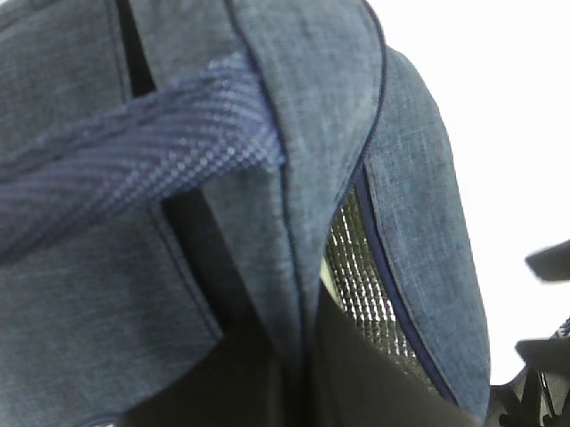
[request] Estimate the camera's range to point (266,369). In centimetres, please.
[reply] 7.2 cm
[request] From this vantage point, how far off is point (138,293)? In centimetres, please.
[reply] 11.5 cm
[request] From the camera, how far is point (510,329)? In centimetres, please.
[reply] 47.7 cm
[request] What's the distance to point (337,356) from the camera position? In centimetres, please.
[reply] 7.8 cm
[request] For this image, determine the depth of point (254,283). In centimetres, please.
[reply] 9.6 cm
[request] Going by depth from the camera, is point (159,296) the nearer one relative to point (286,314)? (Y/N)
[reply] N
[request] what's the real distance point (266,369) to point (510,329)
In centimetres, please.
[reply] 48.7 cm
